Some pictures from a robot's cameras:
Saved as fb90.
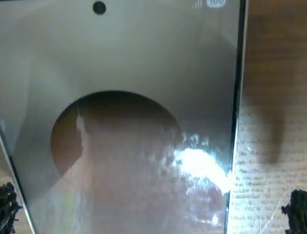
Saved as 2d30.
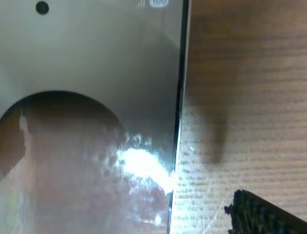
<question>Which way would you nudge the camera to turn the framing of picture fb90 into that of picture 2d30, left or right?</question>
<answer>Right.</answer>
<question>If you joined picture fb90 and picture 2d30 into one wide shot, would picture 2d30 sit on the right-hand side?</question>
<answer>Yes.</answer>
